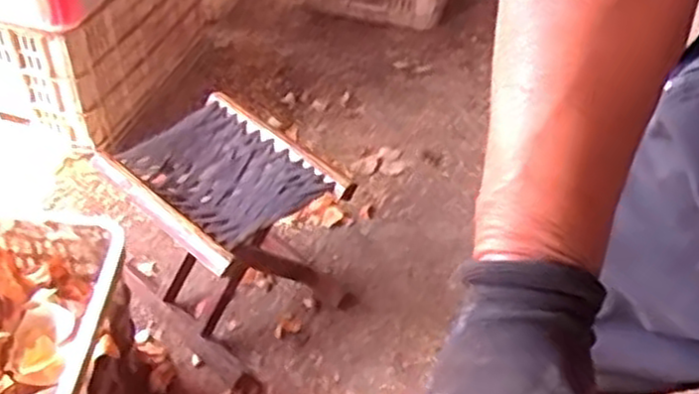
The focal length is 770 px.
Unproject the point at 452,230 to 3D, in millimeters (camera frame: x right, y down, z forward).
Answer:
(190, 62, 1435)

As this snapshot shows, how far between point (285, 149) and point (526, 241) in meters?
0.899

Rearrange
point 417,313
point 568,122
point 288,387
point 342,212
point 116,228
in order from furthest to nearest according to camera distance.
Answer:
point 342,212 > point 417,313 > point 288,387 > point 116,228 > point 568,122

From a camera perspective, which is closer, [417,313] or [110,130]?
[417,313]

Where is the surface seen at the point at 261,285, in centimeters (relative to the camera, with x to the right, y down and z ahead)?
(-15.1, 15.1, 132.0)

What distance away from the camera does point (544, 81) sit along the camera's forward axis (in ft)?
1.017

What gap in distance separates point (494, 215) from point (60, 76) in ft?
4.061

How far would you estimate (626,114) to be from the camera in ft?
1.069

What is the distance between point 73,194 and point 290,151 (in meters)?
0.491

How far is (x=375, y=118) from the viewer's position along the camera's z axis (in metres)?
1.722

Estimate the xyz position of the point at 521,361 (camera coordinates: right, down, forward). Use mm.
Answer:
(61, 59, 277)

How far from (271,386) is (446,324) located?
1.070 feet

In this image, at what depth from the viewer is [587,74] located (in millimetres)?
310

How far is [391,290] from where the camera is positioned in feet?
4.414

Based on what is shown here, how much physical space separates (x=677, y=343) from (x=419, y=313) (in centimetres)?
85.0

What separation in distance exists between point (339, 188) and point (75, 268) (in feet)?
1.258

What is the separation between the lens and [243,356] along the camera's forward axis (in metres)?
1.223

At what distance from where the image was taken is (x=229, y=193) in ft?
3.688

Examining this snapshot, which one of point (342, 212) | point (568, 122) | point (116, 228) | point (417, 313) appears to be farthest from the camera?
point (342, 212)

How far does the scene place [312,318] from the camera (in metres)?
1.280

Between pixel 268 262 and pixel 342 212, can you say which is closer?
pixel 268 262

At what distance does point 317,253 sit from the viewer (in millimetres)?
1395
